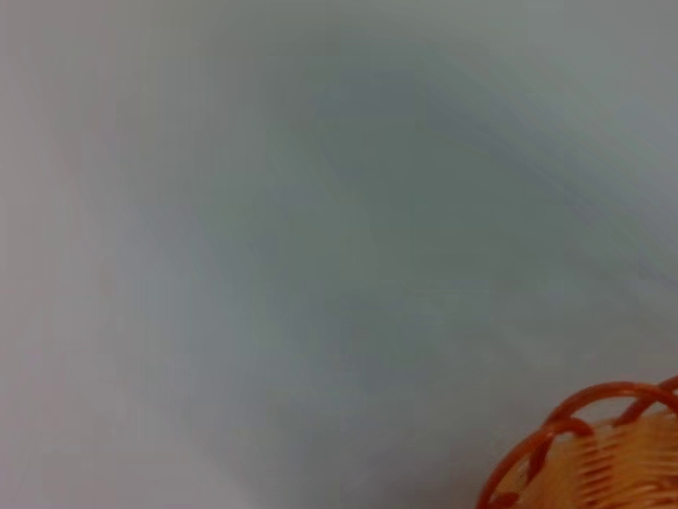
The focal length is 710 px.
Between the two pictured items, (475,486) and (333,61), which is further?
(333,61)

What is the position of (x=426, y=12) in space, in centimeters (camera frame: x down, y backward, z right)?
(-9.2, -27.3, 3.3)

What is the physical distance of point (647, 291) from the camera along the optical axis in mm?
234

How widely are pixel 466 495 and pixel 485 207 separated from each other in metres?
0.095

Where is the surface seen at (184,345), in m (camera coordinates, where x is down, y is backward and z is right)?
(0.029, -0.225, -0.049)

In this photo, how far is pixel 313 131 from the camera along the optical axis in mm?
255

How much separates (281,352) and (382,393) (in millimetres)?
34

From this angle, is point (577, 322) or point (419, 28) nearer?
point (577, 322)

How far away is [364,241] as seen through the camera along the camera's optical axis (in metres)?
0.239

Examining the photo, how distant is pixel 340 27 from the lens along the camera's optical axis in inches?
10.61

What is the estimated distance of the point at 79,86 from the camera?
0.857ft

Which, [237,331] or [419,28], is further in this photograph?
[419,28]

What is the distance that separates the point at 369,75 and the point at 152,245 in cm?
10.0

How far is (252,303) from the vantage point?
230mm

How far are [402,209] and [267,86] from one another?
69 millimetres

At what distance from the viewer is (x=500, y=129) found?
25.4cm

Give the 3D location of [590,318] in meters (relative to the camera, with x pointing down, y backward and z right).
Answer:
(0.021, -0.231, 0.081)

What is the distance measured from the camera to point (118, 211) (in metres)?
0.243

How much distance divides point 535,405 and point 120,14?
8.04 inches

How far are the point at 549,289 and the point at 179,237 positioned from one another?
0.406 feet

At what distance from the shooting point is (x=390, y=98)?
0.258m
